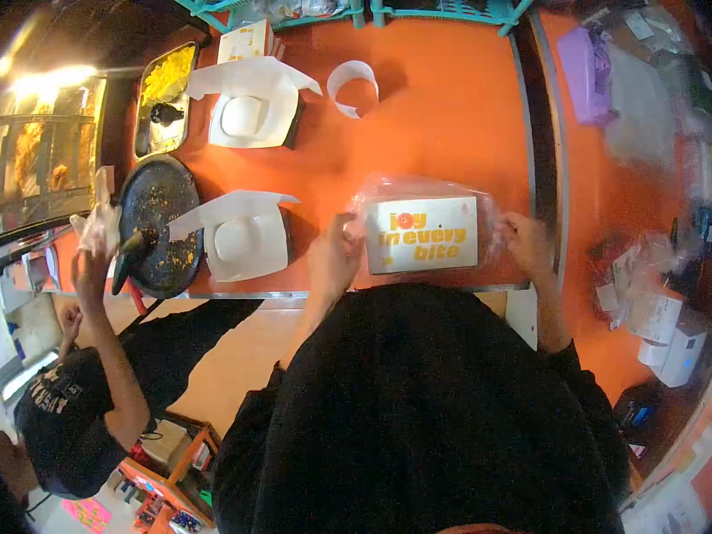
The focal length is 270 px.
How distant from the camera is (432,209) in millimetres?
386

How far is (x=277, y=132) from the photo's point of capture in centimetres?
50.6

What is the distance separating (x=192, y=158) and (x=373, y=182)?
44.2 centimetres

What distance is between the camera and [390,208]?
1.290 ft

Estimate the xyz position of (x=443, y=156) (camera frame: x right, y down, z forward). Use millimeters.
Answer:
(163, -211, 471)

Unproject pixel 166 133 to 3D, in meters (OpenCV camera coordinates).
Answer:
(-0.503, -0.355, 0.527)

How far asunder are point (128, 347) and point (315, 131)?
0.90 m

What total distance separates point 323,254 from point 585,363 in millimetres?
419

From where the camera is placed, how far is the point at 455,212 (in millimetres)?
380

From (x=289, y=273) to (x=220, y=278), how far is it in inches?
5.99

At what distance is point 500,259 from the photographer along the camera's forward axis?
396mm

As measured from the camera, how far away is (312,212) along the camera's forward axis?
0.53 m

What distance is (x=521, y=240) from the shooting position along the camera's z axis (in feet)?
1.07

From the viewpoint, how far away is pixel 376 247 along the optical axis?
0.41 meters

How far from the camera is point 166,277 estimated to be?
1.864ft

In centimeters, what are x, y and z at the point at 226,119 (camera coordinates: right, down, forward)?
(-27.6, -31.3, 47.2)

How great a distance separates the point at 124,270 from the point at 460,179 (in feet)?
2.94
